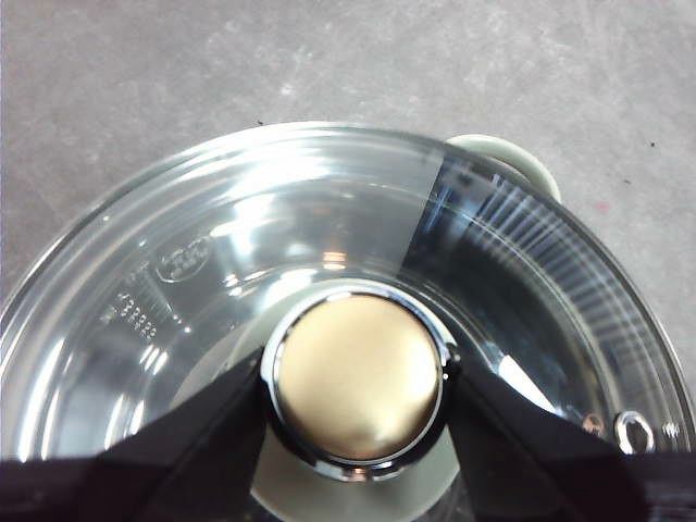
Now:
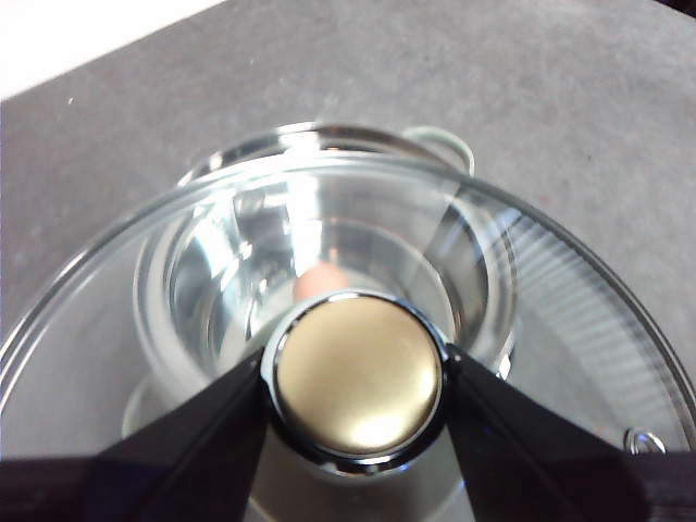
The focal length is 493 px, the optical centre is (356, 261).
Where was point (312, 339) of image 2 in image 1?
moved
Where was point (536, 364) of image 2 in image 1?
hidden
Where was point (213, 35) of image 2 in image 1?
out of view
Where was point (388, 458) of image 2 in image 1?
moved
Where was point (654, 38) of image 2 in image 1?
out of view
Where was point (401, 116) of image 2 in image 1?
[403, 81]
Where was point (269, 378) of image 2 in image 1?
moved
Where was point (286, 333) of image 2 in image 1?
moved
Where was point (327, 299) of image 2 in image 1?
moved
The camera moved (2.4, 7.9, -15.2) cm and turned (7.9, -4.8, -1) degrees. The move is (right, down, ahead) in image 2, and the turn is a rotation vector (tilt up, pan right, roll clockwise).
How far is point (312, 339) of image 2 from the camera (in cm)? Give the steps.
Match in image 1: it moved, so can't triangulate
Depth ≈ 11.1 cm
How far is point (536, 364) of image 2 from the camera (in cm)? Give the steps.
Match in image 1: hidden, so can't triangulate
Depth ≈ 42.3 cm
